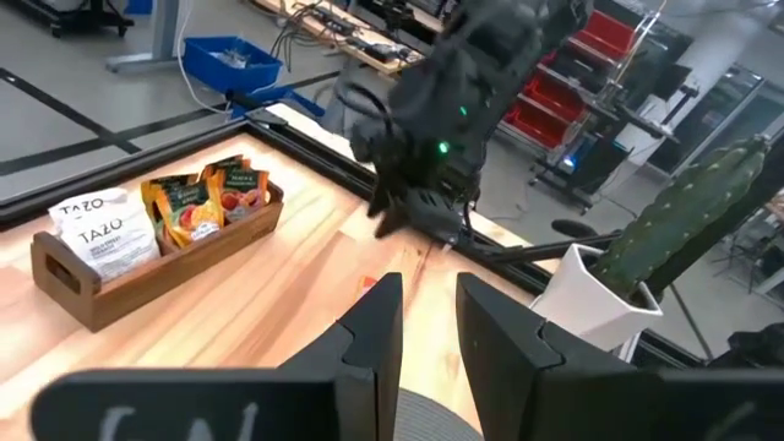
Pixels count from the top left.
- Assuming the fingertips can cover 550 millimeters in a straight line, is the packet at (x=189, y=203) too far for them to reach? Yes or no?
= No.
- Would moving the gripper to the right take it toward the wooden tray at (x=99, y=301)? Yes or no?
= No.
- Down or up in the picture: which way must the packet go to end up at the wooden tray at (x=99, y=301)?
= down
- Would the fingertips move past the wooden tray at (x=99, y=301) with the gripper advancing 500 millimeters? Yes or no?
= Yes.
